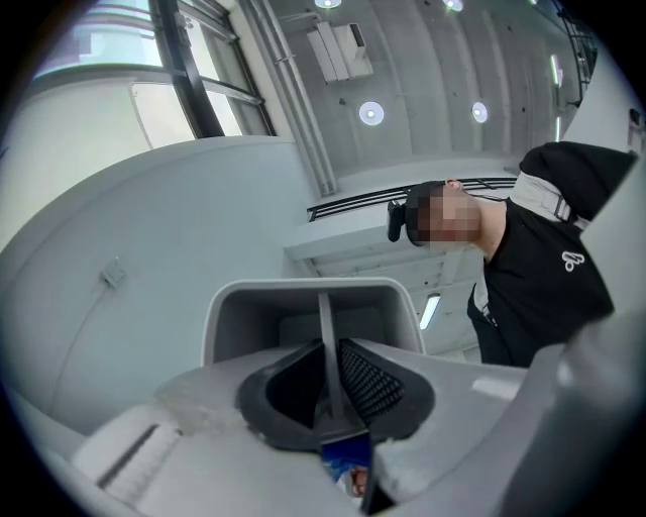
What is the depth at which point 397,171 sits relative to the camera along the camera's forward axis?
290.1 centimetres

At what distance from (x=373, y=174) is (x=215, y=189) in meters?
3.18

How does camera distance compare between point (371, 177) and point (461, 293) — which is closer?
point (461, 293)

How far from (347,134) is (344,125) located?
0.23m

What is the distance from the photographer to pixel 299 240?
1.54 meters

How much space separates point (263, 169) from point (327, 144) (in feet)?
9.05

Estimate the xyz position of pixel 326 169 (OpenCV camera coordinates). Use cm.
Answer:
(-2.2, -197.1, 290.9)

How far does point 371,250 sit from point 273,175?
4.786 feet

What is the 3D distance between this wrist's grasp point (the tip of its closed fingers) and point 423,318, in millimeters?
2603

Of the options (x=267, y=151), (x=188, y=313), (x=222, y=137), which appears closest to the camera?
(x=188, y=313)

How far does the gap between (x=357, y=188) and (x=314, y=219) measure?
5.551 feet

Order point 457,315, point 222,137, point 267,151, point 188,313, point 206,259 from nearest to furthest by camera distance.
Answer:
point 188,313 < point 206,259 < point 222,137 < point 267,151 < point 457,315

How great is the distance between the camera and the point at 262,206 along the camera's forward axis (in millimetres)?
1285

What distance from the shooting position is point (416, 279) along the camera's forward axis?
2.00 metres

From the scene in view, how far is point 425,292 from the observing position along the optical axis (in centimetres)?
211.1

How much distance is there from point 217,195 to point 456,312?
3943 millimetres

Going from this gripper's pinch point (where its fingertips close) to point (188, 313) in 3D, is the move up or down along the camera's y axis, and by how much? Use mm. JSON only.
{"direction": "down", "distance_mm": 184}

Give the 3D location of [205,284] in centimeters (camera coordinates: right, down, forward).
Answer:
(-63.9, 11.2, 67.1)

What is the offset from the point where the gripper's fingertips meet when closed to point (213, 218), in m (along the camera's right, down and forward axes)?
(-0.689, -0.318, 0.660)

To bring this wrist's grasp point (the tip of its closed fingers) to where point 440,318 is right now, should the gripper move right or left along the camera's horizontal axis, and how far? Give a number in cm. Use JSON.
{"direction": "right", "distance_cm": 227.6}

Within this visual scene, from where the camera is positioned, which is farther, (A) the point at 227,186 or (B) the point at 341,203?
(B) the point at 341,203

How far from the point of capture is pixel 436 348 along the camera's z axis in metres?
3.58

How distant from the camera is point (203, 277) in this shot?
0.67 m

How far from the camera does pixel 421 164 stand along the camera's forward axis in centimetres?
273.8

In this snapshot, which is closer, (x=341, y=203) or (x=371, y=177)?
(x=341, y=203)

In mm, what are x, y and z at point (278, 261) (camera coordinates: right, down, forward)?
(-462, -17, 1384)

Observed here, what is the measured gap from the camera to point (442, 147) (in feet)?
9.00
